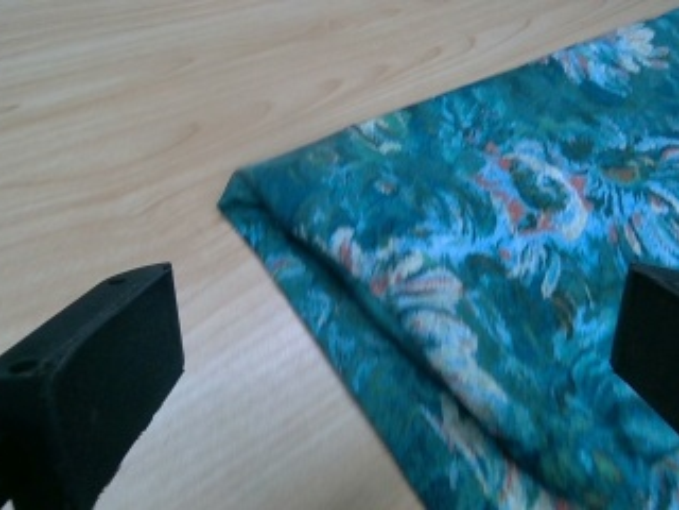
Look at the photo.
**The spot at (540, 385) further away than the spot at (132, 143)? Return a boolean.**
false

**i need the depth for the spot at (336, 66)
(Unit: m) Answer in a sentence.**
The camera sees the spot at (336, 66) at a depth of 0.294 m.

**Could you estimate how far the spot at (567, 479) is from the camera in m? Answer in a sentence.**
The distance between the lens and the spot at (567, 479) is 0.135 m.

